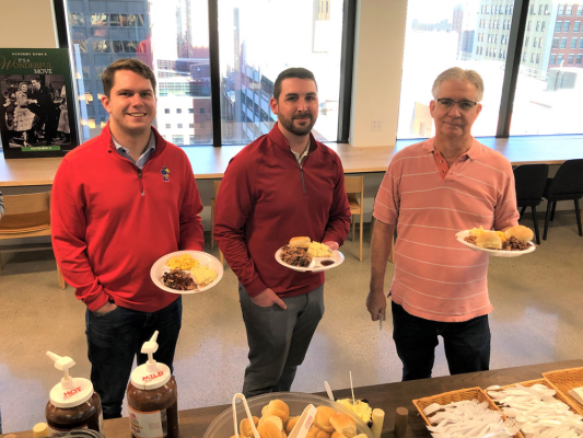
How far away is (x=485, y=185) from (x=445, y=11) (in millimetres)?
4194

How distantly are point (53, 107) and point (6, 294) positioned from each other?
1676 millimetres

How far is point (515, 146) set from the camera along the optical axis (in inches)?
208

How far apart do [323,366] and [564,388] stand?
166cm

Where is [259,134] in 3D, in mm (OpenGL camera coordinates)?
(-353, 946, -5236)

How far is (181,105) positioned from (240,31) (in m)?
0.98

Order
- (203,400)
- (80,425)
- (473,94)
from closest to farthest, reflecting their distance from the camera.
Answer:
(80,425), (473,94), (203,400)

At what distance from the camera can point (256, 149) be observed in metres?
1.88

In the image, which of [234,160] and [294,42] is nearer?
[234,160]

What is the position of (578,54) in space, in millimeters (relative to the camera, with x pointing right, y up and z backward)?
(3540, 2033, -5703)

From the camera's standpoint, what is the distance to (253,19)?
481 cm

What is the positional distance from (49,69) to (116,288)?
10.4ft

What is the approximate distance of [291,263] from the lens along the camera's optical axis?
1.80 m

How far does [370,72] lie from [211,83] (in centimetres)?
165

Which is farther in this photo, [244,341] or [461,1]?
[461,1]

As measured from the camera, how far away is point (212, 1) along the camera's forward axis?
4589 mm

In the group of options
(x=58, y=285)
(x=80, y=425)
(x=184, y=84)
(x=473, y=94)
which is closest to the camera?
(x=80, y=425)

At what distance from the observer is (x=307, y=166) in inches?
75.9

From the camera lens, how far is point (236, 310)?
356 cm

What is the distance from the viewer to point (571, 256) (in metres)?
4.51

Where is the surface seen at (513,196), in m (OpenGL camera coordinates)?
(0.89, 0.09, -1.86)

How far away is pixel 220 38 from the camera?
15.7 ft

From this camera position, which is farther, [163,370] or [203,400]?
[203,400]
